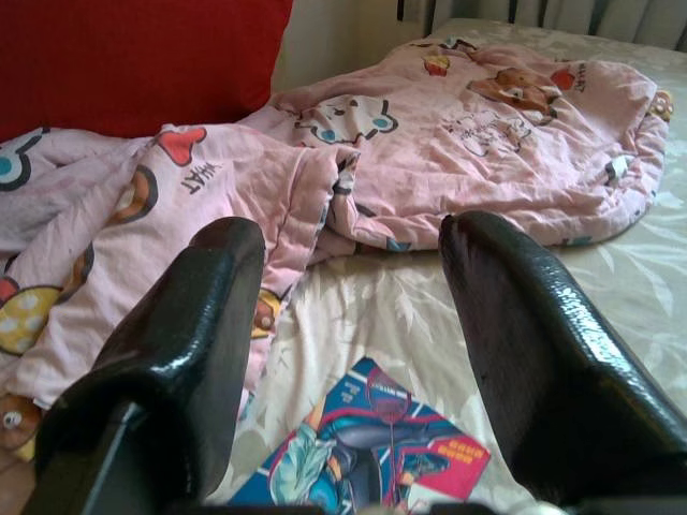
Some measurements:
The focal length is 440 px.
<question>Check if the spot at [601, 50] is closer to camera than the spot at [368, 293].</question>
<answer>no</answer>
<question>Which object, the spot at [493, 113] or the spot at [220, 230], has more distance to the camera? Answer in a sentence.</question>
<answer>For the spot at [493, 113] versus the spot at [220, 230], the deeper object is the spot at [493, 113].</answer>
<question>Along the viewing direction, how far away is the spot at [323, 298]? Answer in a sentence.</question>
<answer>The camera's distance to the spot at [323, 298] comes out to 0.53 m.</answer>
